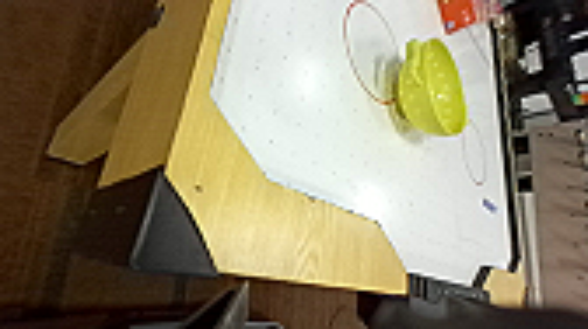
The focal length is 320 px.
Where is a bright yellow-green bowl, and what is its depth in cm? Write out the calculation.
Position in the image: (425, 99)
Edges: (422, 45), (437, 135)
Span in pixels = √((437 - 422)² + (135 - 45)²) = 91 px
True span ≈ 10.3 cm
Distance from the camera = focal length · true span / span in pixels = 320 · 10.3 / 91 = 36.2 cm
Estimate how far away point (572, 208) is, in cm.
153.8
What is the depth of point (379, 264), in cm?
33.1
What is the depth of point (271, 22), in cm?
27.0
